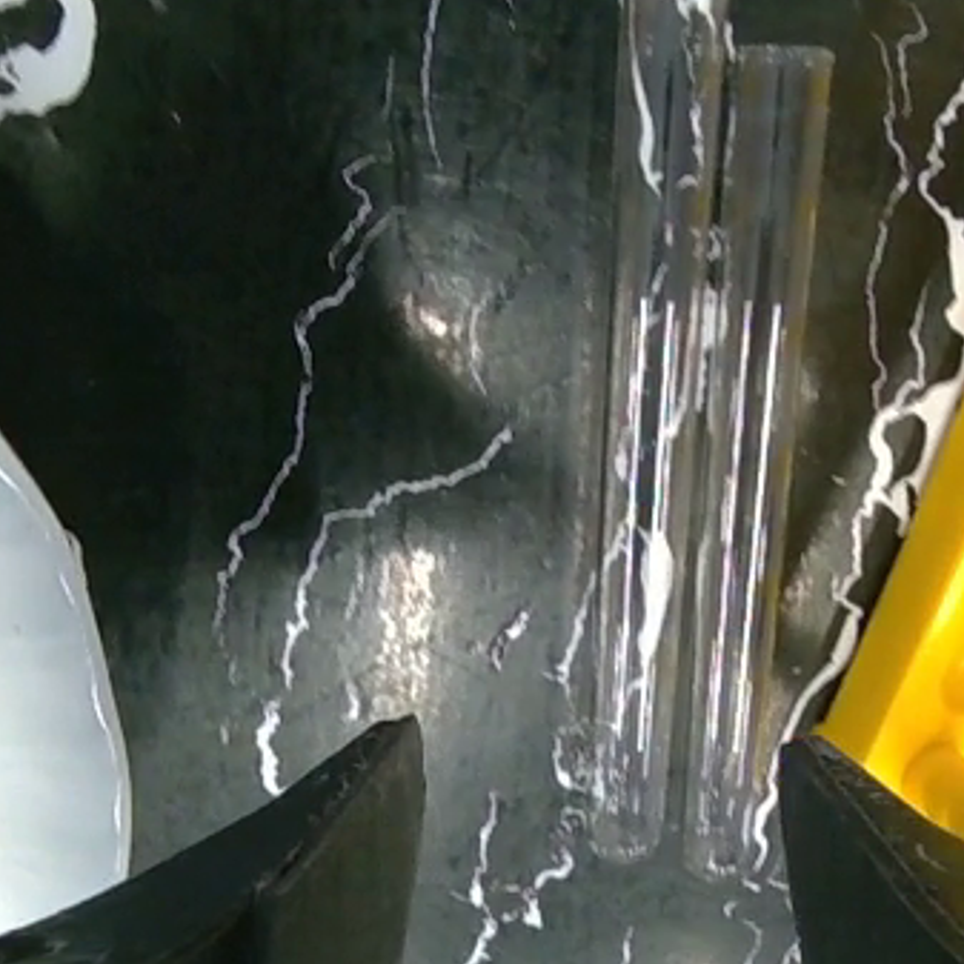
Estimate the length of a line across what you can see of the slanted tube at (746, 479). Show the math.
Actual size: about 15.6 cm
Edges: (714, 877), (782, 47)
Size in the image = sqrt((782 - 714)^2 + (877 - 47)^2) = 833 px
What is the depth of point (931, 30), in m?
0.18
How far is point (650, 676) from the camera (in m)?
0.21
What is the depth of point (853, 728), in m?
0.22
